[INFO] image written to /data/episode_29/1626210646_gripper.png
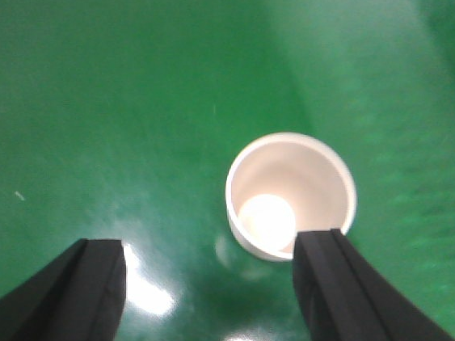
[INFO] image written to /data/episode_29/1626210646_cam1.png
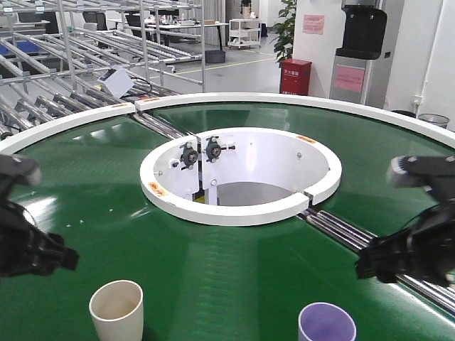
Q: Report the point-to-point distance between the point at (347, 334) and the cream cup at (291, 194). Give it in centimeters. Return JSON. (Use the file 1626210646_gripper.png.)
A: {"value_cm": 25.9}
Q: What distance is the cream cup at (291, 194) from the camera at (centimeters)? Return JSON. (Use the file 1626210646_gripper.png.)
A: {"value_cm": 33.4}
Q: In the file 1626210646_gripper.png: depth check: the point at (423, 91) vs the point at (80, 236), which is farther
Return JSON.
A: {"value": "point at (423, 91)"}
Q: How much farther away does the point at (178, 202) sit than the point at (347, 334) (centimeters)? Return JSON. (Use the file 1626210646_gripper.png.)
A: {"value_cm": 27.9}
